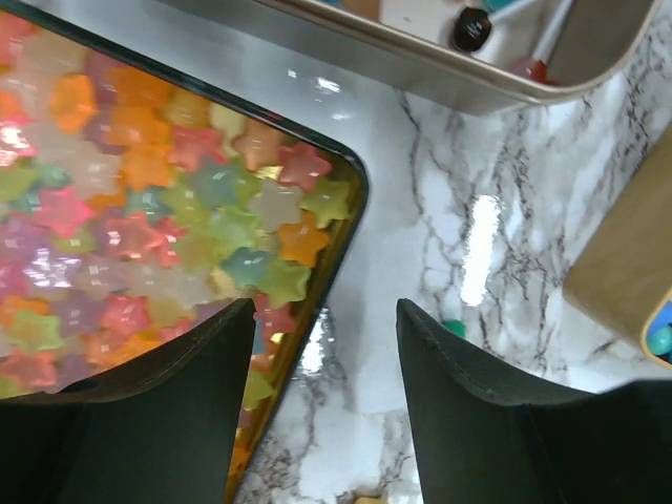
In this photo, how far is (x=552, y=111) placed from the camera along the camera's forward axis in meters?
0.163

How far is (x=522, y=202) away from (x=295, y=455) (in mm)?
162

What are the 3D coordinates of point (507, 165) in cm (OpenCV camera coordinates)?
(7.0, -3.8, 16.8)

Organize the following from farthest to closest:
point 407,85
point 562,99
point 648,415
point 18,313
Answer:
point 18,313 → point 407,85 → point 562,99 → point 648,415

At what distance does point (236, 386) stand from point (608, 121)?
0.173m

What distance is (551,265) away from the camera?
180 millimetres

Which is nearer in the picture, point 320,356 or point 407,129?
point 407,129

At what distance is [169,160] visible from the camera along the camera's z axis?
0.155m

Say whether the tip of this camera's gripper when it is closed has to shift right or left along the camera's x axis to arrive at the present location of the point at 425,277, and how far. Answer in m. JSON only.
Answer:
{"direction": "right", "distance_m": 0.045}

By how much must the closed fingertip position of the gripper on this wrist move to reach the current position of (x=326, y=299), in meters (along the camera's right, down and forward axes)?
(0.001, 0.000, 0.028)

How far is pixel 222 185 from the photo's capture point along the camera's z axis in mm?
159

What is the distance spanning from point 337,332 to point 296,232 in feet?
0.171

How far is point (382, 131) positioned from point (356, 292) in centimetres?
6.9

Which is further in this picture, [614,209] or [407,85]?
[614,209]

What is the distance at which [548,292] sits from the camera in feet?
0.602

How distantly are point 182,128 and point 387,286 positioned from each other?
0.105 meters

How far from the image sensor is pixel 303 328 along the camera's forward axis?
6.99 inches

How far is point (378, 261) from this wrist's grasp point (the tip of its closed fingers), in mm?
42

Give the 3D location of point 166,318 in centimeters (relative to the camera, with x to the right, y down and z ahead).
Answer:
(-7.4, 2.6, 17.6)

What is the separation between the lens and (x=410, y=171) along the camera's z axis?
0.169m

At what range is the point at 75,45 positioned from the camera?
14.5cm

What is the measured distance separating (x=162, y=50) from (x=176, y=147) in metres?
0.039

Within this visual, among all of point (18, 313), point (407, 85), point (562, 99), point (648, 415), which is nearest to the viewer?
point (648, 415)

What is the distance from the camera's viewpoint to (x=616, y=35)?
0.113 meters

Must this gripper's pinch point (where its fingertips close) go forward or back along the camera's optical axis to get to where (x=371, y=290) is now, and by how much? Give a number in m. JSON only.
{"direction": "forward", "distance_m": 0.034}

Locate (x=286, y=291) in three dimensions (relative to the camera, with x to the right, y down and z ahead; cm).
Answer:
(-2.2, 1.4, 17.3)
